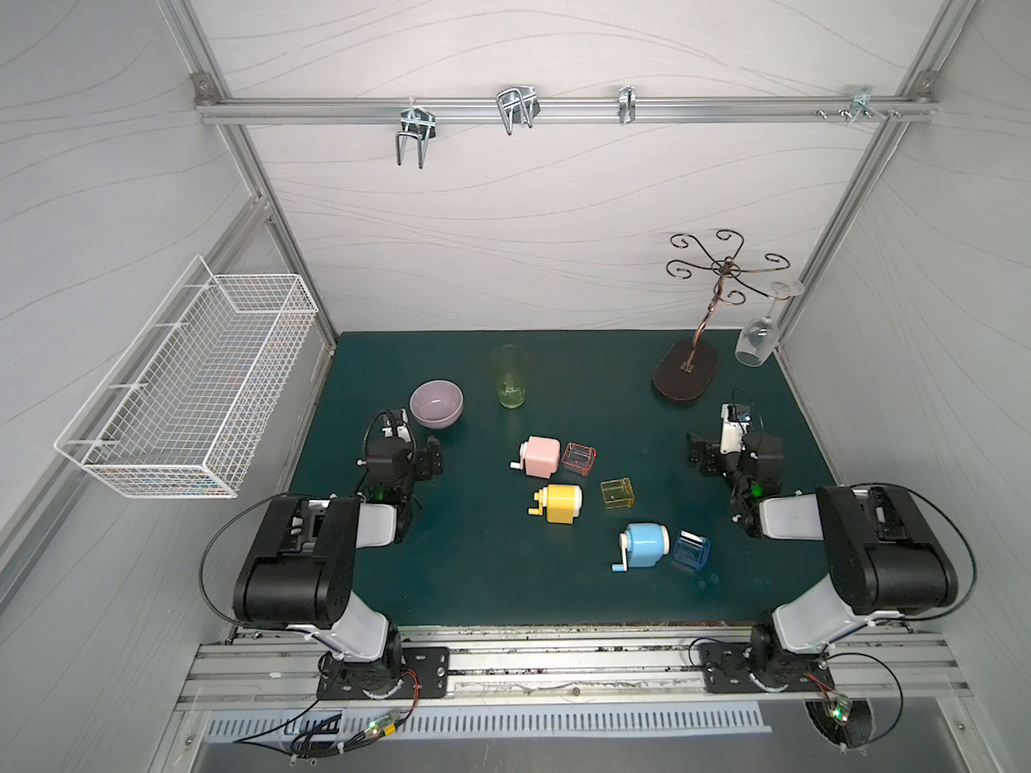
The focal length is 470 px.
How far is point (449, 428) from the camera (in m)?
1.011
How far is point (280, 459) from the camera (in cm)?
103.7
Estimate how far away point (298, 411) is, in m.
1.124
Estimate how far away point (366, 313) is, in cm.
122.1
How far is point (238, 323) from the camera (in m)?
0.809
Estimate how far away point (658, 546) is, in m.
0.810
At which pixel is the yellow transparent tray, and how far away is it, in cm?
(621, 491), 96.6 cm
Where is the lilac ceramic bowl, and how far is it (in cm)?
(437, 403), 104.7 cm
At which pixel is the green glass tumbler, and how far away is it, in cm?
(511, 373), 100.2 cm
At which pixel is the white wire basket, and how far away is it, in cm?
(217, 359), 75.6 cm
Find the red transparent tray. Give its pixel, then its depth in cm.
(580, 462), 99.5 cm
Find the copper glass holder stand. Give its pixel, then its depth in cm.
(689, 367), 114.4 cm
